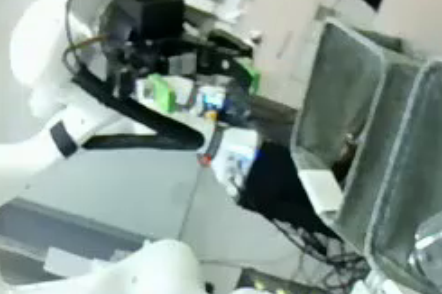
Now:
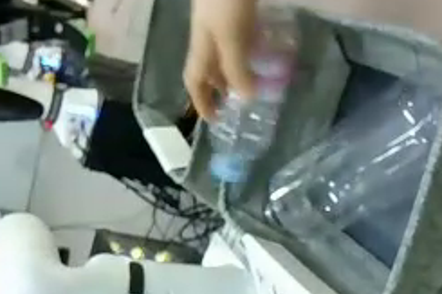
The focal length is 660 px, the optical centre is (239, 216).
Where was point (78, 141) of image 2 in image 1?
[234, 179]
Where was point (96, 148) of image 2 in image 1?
[251, 188]
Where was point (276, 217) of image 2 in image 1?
[420, 266]
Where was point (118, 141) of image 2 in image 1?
[272, 183]
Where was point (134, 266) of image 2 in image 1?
out of view
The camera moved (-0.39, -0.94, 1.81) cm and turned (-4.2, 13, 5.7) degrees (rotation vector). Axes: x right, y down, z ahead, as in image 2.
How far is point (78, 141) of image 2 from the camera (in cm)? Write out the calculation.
Same point in image 1: (234, 179)
Lens distortion: too large to triangulate
Depth by eye ≈ 192.0 cm
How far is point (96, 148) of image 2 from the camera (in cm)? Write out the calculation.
Same point in image 1: (251, 188)
Lens distortion: small
With the camera's turn undone = (251, 188) rotated by (4.2, -13, -5.7) degrees = (94, 145)
Disparity in y = 145 - 148 = -3 px, too small to triangulate
Depth by eye ≈ 190.3 cm
